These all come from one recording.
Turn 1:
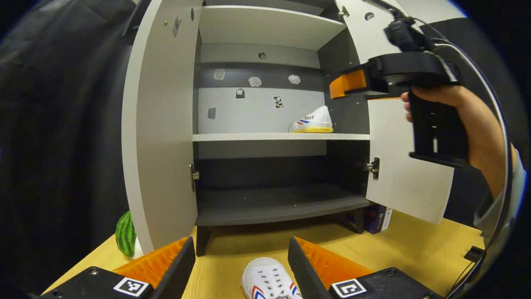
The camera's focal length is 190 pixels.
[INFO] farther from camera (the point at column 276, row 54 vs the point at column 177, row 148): the point at column 276, row 54
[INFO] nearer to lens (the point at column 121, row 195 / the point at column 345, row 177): the point at column 345, row 177
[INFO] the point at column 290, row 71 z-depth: 664 mm
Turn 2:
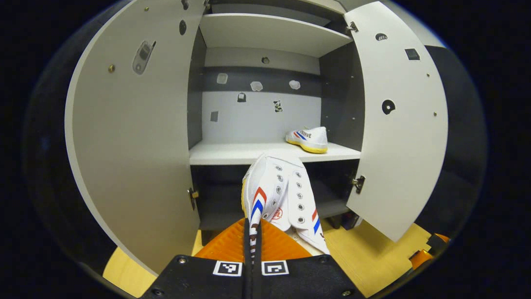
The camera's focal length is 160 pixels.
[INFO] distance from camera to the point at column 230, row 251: 85 mm
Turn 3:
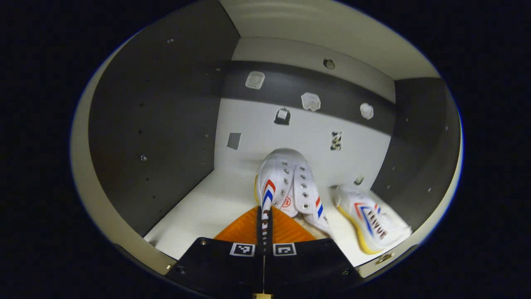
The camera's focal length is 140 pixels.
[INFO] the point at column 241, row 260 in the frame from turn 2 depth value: 74 mm
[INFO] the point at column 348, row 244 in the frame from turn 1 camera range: 393 mm
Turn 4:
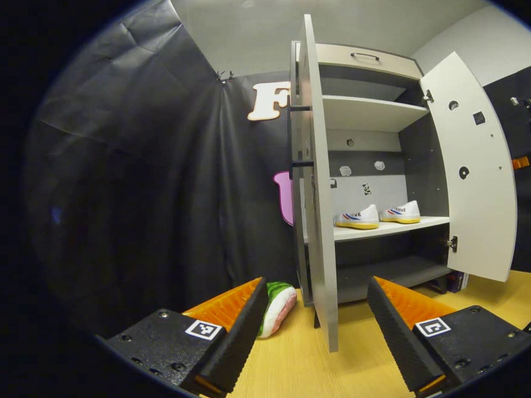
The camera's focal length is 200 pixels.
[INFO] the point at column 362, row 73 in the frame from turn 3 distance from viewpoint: 351 mm
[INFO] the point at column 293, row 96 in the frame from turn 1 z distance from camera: 676 mm
